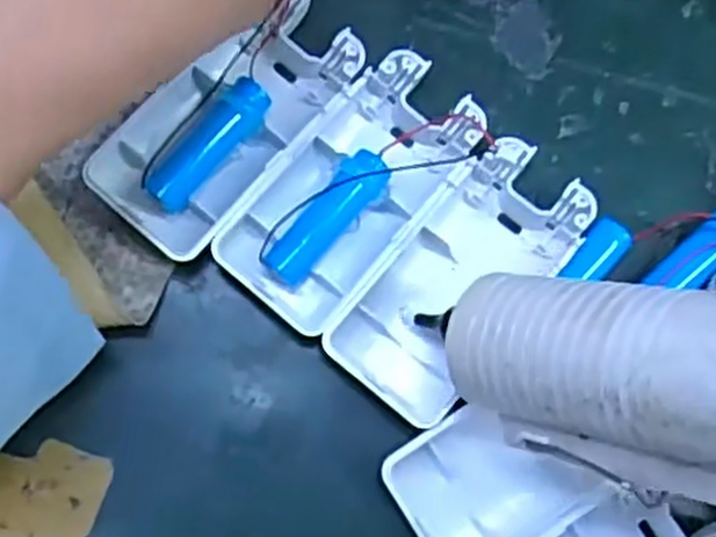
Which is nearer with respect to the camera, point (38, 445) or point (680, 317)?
point (680, 317)

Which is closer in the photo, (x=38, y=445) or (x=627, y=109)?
(x=38, y=445)

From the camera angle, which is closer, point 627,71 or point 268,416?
point 268,416

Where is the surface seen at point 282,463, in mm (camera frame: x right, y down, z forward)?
(-24, 61, 275)

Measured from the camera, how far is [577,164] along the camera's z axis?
0.988ft

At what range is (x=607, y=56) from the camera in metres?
0.31

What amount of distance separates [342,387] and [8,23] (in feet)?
0.49

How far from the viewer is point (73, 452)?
269 millimetres

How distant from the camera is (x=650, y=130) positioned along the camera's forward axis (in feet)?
1.00

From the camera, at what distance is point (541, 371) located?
218mm

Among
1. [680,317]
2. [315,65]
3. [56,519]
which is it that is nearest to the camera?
[680,317]

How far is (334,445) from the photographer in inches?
11.01

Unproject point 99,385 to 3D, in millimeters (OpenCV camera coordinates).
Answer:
(-81, 37, 273)

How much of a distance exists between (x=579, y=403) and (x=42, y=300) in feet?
0.44

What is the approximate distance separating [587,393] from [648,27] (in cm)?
16.3

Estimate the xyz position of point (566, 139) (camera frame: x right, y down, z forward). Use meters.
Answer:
(0.071, -0.044, 0.302)

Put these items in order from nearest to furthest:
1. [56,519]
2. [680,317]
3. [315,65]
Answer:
[680,317]
[56,519]
[315,65]

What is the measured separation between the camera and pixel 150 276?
0.915 feet

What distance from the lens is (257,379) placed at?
10.94 inches

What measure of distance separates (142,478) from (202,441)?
0.070ft

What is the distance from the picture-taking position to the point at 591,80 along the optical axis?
1.009 ft

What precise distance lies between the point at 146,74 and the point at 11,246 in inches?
1.96

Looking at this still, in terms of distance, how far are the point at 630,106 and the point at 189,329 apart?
0.552 ft
